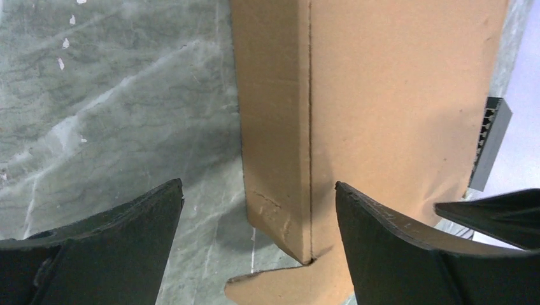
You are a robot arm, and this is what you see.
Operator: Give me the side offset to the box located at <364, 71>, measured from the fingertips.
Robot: From here, 0.057 metres to the right.
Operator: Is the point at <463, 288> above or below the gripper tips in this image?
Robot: In the image, the point at <463, 288> is below the gripper tips.
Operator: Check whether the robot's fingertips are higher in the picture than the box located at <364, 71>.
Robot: No.
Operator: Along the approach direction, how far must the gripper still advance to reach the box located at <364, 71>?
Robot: 0.049 metres.
